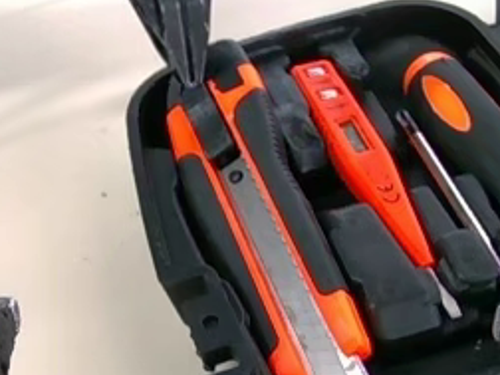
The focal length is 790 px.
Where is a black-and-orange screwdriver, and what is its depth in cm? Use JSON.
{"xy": [461, 118], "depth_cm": 26.6}
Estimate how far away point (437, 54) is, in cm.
28.6
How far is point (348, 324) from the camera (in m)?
0.221
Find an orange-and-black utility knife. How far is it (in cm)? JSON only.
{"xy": [245, 201], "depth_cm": 24.6}
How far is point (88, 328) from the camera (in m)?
0.268
